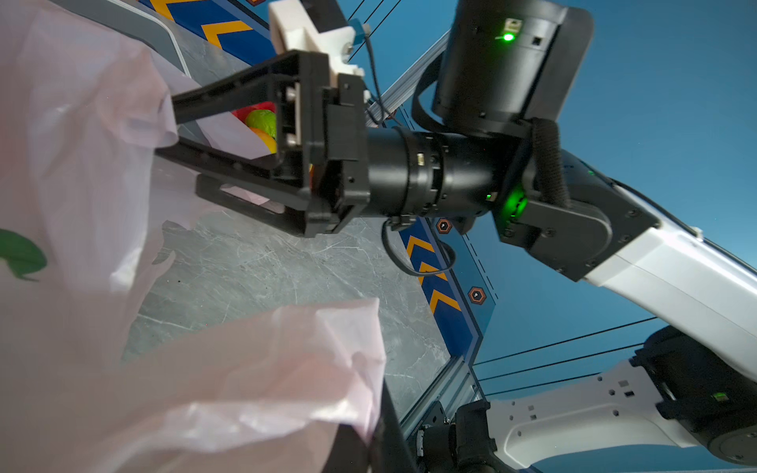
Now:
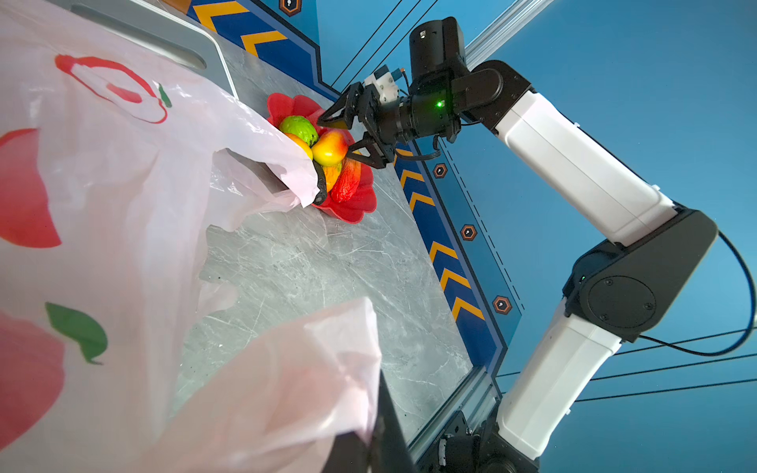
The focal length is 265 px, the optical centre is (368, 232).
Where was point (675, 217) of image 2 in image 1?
moved
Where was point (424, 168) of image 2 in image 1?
hidden
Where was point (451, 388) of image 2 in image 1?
[429, 379]
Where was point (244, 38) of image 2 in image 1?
[205, 28]
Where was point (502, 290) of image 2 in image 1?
[476, 281]
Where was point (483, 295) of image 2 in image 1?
[459, 286]
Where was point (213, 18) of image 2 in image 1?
[169, 5]
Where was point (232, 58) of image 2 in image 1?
[191, 48]
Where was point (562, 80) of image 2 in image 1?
hidden
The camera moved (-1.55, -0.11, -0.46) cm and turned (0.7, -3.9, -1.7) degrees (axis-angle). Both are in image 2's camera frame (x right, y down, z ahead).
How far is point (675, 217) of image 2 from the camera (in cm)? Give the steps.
In image 1: it moved, so can't triangulate
Depth ≈ 24.2 cm
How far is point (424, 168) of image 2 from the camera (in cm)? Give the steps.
In image 1: hidden, so can't triangulate
Depth ≈ 84.0 cm
